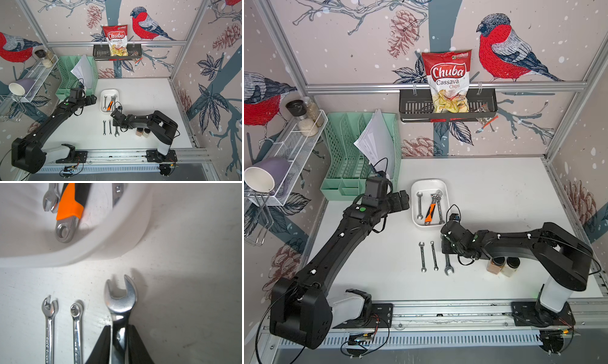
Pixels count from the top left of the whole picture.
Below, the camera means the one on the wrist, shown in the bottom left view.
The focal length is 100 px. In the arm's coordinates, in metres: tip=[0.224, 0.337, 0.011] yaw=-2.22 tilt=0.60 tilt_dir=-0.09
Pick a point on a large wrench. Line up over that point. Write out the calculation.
Large wrench: pixel (120, 299)
Spot straight below the gripper: (117, 330)
Offset right in the image ≈ 0.005 m
Offset up in the image ≈ 0.029 m
Image right, in the arm's axes = (cos(yaw), sin(yaw)) = (cos(-2.22), sin(-2.22)) = (-0.605, -0.797)
Image up, in the arm's axes = (-sin(yaw), cos(yaw)) = (0.797, -0.605)
Move = offset right * image right + offset up * image up = 0.005 * (-0.605, -0.797) + 0.029 * (0.797, -0.605) = (0.020, -0.022) m
Target = tip + move = (0.224, 0.337) + (0.020, -0.022) = (0.244, 0.315) m
Length of the move = sqrt(0.020^2 + (-0.022)^2) = 0.030 m
Lined up before the move (within 0.02 m)? 0.030 >= 0.02, so no
